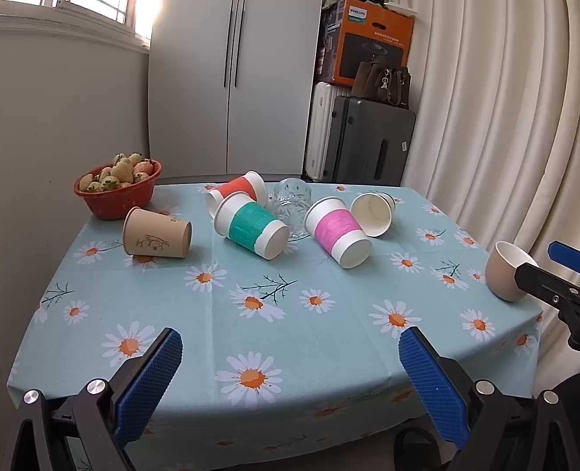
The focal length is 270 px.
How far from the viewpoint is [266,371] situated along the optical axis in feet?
0.762

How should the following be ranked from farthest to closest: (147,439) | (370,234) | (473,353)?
(370,234), (473,353), (147,439)

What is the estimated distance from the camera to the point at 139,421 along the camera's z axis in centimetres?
6.3

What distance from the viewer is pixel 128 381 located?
0.067 meters

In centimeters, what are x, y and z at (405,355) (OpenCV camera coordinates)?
(5.0, 5.1, 10.1)

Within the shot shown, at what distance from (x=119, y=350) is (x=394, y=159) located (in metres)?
1.427

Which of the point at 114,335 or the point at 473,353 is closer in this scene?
the point at 114,335

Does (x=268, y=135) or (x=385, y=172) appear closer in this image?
(x=385, y=172)

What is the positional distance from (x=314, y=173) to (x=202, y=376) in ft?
5.222

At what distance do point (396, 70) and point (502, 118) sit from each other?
633mm

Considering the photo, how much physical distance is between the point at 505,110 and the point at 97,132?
159.9cm

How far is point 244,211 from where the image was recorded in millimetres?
371

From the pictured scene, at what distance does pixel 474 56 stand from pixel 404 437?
142.2 centimetres

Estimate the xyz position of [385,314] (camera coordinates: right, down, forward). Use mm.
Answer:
(118, 96, 311)

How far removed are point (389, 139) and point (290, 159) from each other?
70.9cm

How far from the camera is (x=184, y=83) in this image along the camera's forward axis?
1.345 metres

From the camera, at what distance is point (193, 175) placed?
1673 mm

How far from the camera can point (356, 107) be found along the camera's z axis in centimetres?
118.4

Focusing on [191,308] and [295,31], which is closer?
[191,308]

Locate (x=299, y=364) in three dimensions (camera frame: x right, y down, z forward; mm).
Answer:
(9, 125, 243)

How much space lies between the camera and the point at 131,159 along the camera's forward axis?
48.0 cm

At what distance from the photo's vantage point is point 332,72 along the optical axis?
128.9 cm

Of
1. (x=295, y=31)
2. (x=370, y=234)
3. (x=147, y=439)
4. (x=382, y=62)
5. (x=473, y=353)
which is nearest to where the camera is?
(x=147, y=439)
